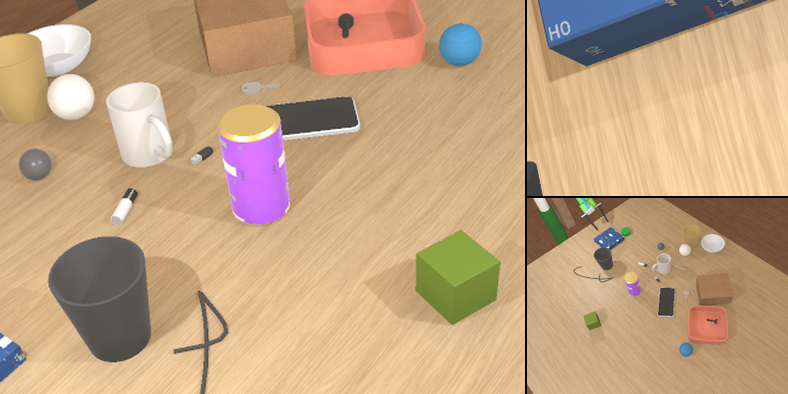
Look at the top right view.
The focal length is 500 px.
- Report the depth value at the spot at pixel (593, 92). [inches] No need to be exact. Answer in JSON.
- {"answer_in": 6}
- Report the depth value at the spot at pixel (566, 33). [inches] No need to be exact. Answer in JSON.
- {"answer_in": 5}
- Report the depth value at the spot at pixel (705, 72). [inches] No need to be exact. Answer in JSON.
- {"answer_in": 6}
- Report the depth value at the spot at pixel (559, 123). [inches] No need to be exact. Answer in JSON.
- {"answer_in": 6}
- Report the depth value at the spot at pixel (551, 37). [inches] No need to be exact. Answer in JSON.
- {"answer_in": 5}
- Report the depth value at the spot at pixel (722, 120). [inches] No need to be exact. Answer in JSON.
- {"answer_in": 5}
